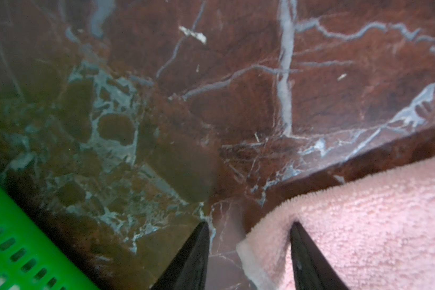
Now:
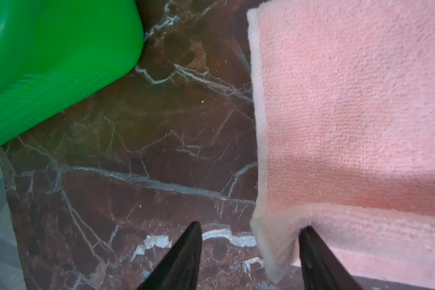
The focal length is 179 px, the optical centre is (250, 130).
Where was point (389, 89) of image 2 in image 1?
out of view
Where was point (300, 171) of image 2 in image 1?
out of view
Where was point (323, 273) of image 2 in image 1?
on the gripper
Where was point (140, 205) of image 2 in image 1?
out of view
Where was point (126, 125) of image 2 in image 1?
out of view
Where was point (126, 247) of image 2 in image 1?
out of view
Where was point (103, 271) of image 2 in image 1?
out of view
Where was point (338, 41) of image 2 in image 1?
out of view
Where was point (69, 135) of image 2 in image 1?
out of view
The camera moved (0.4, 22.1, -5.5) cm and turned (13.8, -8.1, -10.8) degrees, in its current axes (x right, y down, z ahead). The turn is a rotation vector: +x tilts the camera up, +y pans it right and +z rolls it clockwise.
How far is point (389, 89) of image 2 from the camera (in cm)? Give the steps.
In image 1: out of view, so can't triangulate
Estimated depth ≈ 10.4 cm
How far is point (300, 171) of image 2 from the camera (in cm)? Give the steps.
In image 1: out of view, so can't triangulate
Estimated depth ≈ 12.5 cm
